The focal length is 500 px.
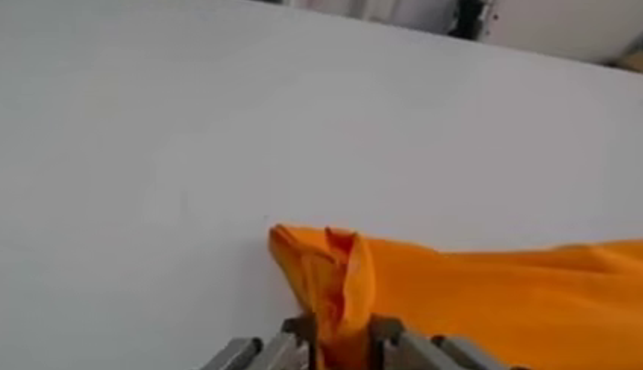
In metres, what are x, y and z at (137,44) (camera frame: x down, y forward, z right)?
(-0.123, 0.441, -0.162)

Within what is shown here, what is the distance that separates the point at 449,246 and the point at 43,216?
22.9 cm

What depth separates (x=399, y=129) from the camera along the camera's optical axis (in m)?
0.425

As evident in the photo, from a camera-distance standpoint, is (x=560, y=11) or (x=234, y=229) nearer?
(x=234, y=229)

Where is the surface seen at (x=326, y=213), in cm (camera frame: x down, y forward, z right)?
(1.7, 30.5, 0.3)

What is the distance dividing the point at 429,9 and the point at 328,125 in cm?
180.1

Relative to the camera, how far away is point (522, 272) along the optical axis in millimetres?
274

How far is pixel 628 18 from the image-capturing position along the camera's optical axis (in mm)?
2244

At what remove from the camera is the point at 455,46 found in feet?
2.168

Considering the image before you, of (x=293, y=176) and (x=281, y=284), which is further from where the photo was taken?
(x=293, y=176)

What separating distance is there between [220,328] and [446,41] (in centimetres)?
56.0

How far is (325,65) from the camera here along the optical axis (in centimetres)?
50.1

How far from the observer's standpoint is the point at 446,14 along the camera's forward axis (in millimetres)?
2048

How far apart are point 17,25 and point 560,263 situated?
0.455 m

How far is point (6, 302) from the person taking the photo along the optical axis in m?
0.204

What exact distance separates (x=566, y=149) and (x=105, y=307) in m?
0.427

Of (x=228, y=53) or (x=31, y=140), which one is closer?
(x=31, y=140)

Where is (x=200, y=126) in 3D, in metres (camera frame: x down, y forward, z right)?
(-0.041, 0.354, -0.086)

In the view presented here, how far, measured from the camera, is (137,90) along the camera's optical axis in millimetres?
376

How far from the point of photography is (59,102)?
339mm

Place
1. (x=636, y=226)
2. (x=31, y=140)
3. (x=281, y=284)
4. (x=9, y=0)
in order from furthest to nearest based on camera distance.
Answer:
(x=9, y=0) > (x=636, y=226) > (x=31, y=140) > (x=281, y=284)

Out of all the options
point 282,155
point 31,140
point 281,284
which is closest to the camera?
point 281,284

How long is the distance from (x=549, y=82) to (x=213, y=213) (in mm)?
515
